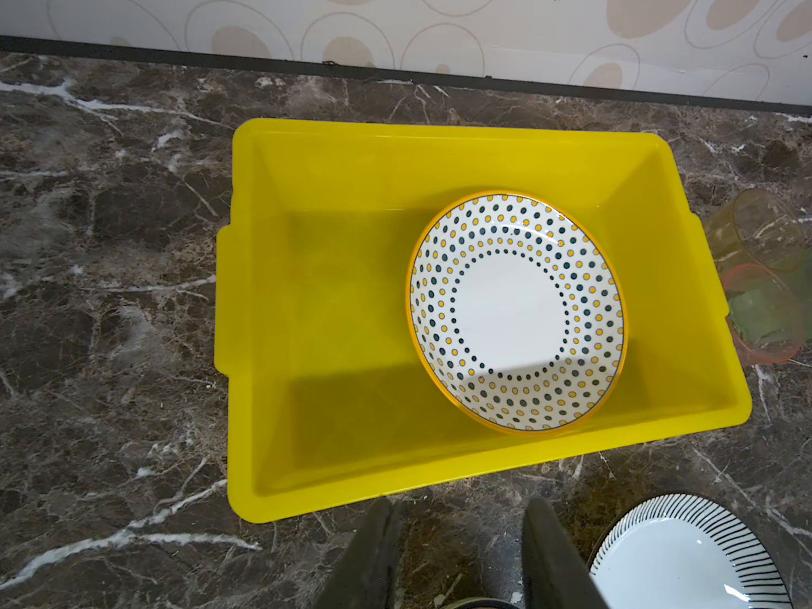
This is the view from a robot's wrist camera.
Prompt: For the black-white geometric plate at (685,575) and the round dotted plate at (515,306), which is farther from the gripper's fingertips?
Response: The black-white geometric plate

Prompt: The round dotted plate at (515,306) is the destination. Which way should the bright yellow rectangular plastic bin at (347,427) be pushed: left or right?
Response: Right

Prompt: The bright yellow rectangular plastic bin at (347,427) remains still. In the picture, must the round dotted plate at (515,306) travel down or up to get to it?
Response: Down

